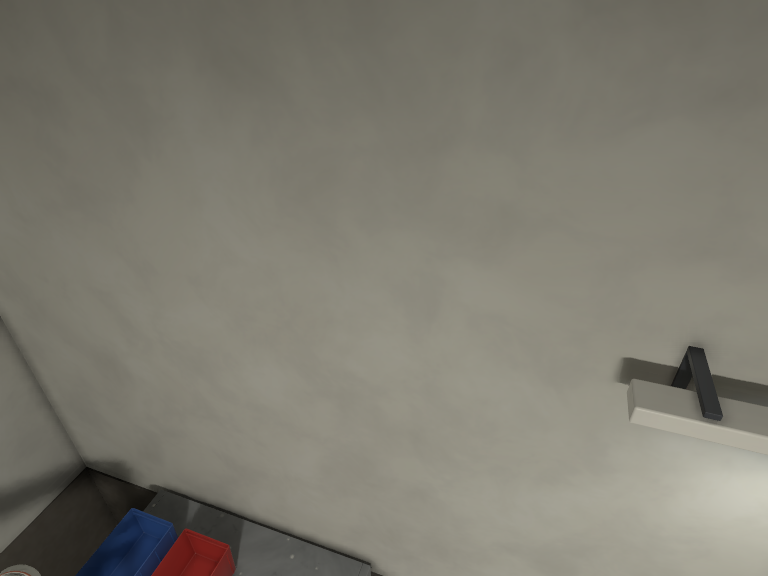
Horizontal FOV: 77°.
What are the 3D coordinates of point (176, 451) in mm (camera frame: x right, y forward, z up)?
(-625, 1453, -493)

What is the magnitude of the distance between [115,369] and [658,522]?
1339 mm

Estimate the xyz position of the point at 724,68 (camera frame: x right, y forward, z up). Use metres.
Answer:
(0.372, 0.527, 0.240)

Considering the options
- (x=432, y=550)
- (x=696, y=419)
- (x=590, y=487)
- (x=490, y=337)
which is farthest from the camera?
(x=432, y=550)

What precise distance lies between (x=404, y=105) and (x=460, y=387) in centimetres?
52.0

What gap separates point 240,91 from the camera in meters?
0.738

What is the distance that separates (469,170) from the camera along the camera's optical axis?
0.684m

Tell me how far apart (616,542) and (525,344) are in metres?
0.534

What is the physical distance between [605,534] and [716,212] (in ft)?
2.381

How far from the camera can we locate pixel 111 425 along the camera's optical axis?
150.7 cm

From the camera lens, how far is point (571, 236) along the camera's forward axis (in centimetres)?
68.5

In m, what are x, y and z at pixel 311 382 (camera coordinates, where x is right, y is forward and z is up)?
(-0.159, 1.059, -0.208)

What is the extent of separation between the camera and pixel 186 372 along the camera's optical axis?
3.952 feet

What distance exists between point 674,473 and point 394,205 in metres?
0.683

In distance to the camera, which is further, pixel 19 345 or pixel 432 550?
pixel 19 345

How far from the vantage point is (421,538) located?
1.251 m

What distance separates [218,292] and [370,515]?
2.365 feet

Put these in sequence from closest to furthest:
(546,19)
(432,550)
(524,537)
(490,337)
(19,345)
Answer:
(546,19), (490,337), (524,537), (432,550), (19,345)

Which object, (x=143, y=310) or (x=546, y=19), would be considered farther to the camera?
(x=143, y=310)

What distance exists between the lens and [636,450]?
2.802 ft

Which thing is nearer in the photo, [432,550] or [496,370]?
[496,370]

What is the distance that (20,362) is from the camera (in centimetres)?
145.1

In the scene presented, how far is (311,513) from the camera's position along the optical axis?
137.7 centimetres
